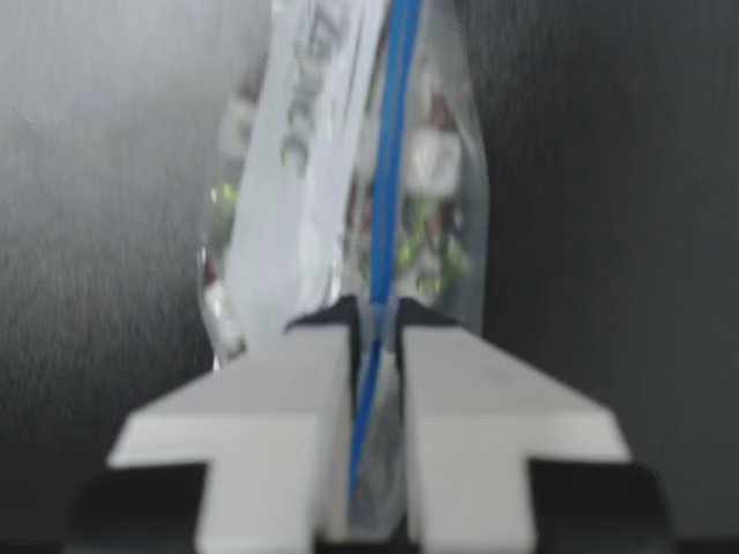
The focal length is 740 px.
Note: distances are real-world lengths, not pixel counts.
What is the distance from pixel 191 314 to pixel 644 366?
18.9 cm

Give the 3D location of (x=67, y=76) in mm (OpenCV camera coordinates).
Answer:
(-102, -72, 252)

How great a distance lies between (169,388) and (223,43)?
0.133 metres

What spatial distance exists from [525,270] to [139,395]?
6.33 inches

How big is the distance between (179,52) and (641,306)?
0.205 meters

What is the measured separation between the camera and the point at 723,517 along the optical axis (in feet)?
1.126

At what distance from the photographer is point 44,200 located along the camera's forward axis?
26.4 cm

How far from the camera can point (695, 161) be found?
0.287 meters

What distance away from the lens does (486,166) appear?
10.91 inches

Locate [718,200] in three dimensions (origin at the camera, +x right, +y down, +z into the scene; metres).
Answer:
(0.141, -0.035, 0.293)

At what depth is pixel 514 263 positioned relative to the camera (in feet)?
0.955

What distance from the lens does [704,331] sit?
12.23 inches

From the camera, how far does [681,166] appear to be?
287mm

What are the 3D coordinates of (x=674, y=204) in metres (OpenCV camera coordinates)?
(0.122, -0.033, 0.291)

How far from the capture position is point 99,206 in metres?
0.266

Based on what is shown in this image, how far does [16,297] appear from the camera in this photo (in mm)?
273

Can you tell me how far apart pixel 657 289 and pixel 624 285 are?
0.049 feet

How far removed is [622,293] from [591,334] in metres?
0.021
